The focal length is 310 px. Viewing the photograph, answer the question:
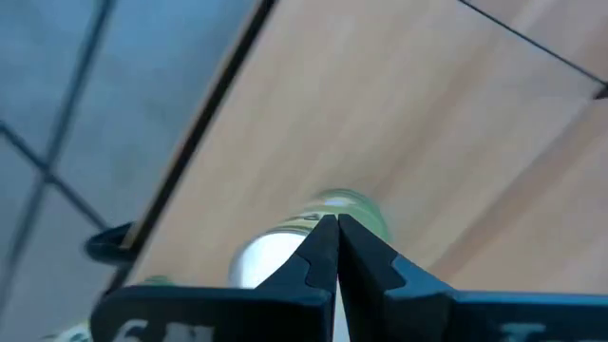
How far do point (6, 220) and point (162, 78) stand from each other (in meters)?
1.484

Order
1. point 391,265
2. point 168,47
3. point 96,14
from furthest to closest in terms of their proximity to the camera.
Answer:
1. point 96,14
2. point 168,47
3. point 391,265

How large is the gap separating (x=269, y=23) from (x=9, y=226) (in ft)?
8.036

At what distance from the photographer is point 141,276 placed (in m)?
0.297

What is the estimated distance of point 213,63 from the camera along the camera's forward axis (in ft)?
4.037

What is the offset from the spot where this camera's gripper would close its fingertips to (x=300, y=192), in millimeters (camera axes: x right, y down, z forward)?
(-15, -5, 124)

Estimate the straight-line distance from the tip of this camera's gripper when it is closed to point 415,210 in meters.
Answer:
0.119

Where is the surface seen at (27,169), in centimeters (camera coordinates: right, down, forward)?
(-158.5, -2.7, 172.4)

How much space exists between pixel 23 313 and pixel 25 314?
0.015m

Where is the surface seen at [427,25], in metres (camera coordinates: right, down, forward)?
(0.075, -0.093, 0.191)

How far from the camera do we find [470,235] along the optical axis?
0.242m

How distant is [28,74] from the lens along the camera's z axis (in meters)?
1.606

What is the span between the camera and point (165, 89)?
4.360ft

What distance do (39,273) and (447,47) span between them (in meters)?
2.444

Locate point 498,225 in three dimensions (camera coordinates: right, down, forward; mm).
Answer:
(147, 39, 234)

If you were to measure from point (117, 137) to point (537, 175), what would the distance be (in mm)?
1653

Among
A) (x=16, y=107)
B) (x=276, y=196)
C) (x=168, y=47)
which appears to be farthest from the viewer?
(x=16, y=107)

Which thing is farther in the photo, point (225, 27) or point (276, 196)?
point (225, 27)

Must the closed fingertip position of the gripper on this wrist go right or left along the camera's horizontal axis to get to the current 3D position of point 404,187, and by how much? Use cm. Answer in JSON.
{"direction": "right", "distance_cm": 5.6}

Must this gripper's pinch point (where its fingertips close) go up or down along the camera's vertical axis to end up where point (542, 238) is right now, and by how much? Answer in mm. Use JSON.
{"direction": "down", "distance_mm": 29}

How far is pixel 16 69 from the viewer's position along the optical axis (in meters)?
1.629

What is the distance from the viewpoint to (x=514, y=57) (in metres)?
0.179

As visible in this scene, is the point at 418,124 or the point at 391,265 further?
the point at 418,124

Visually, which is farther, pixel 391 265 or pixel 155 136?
pixel 155 136

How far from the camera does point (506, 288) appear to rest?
23.8cm

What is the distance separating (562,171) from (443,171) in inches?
3.75

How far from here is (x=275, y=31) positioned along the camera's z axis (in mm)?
222
